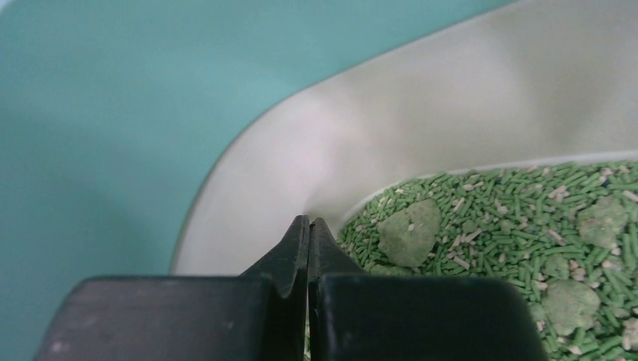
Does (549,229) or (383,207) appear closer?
(549,229)

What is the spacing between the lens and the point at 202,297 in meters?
0.033

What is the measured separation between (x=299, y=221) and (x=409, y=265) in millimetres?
48

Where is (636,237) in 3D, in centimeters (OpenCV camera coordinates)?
(9.2, 1.5, 9.3)

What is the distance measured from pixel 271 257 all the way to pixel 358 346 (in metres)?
0.068

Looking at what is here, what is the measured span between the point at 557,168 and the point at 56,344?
0.429 ft

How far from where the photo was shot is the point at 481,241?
0.384 feet

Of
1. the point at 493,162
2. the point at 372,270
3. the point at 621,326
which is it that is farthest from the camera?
the point at 372,270

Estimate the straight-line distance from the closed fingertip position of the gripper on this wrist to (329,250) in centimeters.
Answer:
4.9

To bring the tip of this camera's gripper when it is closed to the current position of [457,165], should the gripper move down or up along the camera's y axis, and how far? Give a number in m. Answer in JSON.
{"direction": "up", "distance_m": 0.025}

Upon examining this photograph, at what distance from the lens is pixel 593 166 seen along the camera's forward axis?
0.331 ft

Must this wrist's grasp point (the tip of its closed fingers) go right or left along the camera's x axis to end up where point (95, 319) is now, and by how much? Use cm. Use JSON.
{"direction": "left", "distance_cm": 1.8}

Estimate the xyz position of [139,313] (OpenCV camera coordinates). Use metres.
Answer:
(-0.017, 0.013, 0.032)

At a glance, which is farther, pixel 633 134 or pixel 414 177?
pixel 414 177

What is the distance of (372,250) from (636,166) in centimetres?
9.0

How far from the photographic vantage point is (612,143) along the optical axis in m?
0.098

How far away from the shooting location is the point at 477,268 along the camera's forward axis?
0.117m

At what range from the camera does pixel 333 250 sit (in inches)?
4.00

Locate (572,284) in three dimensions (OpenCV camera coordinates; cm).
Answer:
(8.0, 3.1, 10.0)

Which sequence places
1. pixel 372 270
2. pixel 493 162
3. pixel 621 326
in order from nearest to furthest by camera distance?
pixel 621 326
pixel 493 162
pixel 372 270

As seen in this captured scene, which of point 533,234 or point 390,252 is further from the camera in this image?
point 390,252

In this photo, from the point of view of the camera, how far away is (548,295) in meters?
0.103

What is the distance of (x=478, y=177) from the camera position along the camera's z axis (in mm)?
121

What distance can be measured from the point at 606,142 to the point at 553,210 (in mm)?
25

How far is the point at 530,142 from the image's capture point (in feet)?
0.356

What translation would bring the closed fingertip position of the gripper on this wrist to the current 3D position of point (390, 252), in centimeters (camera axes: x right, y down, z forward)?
(3.4, 1.0, -1.4)

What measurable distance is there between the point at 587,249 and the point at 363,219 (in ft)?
0.257
